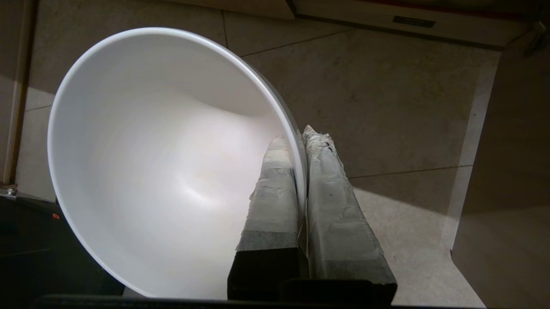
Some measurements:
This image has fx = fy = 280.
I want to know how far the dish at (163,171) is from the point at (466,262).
564 millimetres
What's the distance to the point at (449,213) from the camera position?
598 millimetres
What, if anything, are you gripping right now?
You are gripping the rim of a white bowl between your two fingers.
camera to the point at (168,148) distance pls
164 millimetres
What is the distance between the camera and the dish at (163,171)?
164 millimetres
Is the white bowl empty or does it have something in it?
The white bowl has no contents, though one of your gripper's fingers reaches inside its rim.
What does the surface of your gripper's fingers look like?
Their grey surface looks wrinkled and worn, with ragged, pale tips.
